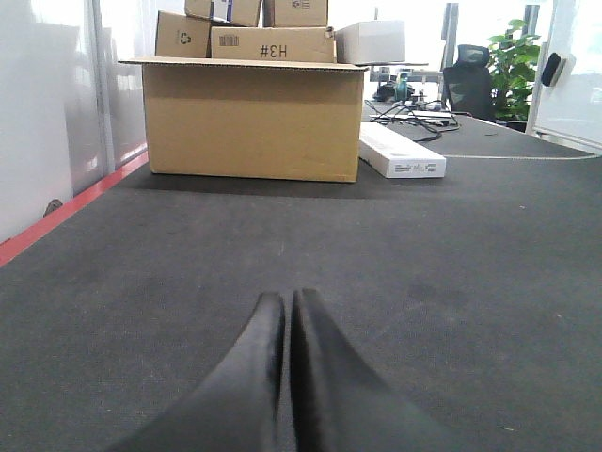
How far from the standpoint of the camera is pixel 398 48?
2.789 feet

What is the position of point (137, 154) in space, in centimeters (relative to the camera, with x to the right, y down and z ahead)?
(-41.3, -13.6, 124.8)

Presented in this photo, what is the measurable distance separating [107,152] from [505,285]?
872 mm

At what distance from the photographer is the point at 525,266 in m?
0.575

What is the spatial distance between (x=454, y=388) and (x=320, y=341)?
0.317 meters

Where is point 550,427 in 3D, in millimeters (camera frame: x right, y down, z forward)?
(179, 154, 325)

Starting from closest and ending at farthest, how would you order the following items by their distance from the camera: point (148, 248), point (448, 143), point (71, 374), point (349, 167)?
point (71, 374), point (148, 248), point (349, 167), point (448, 143)

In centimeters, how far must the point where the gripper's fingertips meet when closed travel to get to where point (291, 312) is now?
2.0

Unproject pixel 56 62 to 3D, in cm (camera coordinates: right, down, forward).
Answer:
(-41.6, -25.3, 82.7)

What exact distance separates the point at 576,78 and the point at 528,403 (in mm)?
1487

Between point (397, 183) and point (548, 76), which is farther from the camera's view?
point (548, 76)

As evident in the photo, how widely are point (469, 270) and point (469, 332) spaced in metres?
0.130

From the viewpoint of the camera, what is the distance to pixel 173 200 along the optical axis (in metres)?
0.845

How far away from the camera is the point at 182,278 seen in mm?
547

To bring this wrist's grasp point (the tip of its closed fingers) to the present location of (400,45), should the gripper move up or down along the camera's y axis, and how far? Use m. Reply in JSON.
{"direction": "up", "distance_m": 0.321}

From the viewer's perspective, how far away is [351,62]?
0.895m

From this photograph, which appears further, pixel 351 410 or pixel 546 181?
pixel 546 181

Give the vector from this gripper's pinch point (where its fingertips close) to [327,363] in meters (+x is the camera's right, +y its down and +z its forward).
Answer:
(0.006, -0.002, -0.038)

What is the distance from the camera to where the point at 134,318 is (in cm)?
46.0

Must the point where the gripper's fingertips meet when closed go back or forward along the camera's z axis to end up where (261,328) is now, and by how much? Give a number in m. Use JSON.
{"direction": "back", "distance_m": 0.022}

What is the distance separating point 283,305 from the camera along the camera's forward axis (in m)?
0.105

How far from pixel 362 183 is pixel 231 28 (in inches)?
16.27

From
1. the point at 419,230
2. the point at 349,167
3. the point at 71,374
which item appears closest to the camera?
the point at 71,374

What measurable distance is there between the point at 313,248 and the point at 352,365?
0.567 m

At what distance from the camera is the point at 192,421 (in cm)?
6.4

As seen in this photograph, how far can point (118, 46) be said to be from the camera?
1097 mm

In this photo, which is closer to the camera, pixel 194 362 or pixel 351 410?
pixel 351 410
